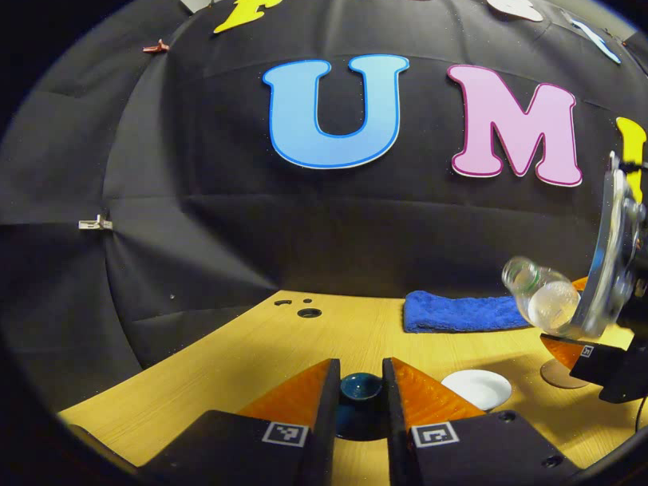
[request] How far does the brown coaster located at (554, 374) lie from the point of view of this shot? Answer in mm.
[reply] Approximately 194 mm.
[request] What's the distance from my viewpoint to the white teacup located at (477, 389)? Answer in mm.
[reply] Approximately 218 mm.
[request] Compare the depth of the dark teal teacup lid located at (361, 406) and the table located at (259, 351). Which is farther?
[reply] The table.
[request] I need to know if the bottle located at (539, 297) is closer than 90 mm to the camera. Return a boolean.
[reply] False
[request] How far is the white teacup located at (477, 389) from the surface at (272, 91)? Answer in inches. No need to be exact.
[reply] Approximately 28 in.
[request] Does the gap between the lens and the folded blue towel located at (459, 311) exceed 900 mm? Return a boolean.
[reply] False
